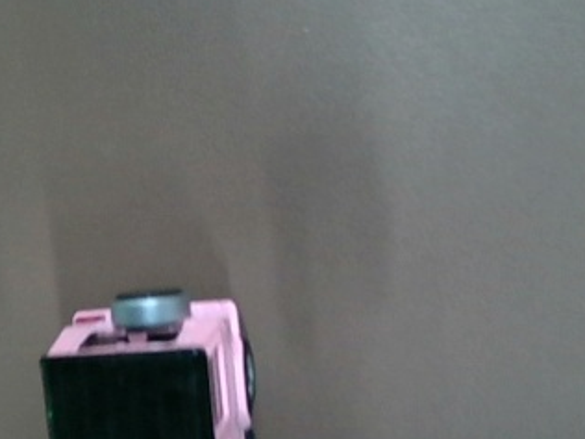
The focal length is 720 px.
**How far back from the lens is the point at column 224, row 69?
A: 65.1 cm
B: 21.7 cm
C: 45.1 cm
D: 31.3 cm**
B: 21.7 cm

**Distance, the point at column 376, row 206 to the point at column 334, row 315?
A: 0.8 cm
B: 7.1 cm
C: 3.5 cm
D: 1.7 cm**
C: 3.5 cm

**What's the distance to the point at column 58, row 304 from the camera position?
A: 10.7 cm
B: 21.9 cm
C: 44.7 cm**
B: 21.9 cm

**Which one is more distant from the lens: the point at column 217, row 362 or the point at column 334, row 315?
A: the point at column 217, row 362
B: the point at column 334, row 315**
B: the point at column 334, row 315

**Give the depth of the point at column 376, row 206 relative to the camera.
A: 9.3 cm
B: 14.2 cm
C: 21.5 cm**
C: 21.5 cm

**Let me know the depth of the point at column 504, row 54.
A: 10.7 cm
B: 42.6 cm
C: 21.4 cm
D: 84.7 cm**
C: 21.4 cm

**Distance of the point at column 56, row 199 relative to the point at column 224, row 69?
A: 1.5 cm
B: 3.1 cm
C: 13.7 cm
D: 6.5 cm**
D: 6.5 cm

**Depth to the point at column 56, row 199, please.
A: 10.8 cm
B: 2.6 cm
C: 21.9 cm
D: 5.3 cm**
C: 21.9 cm

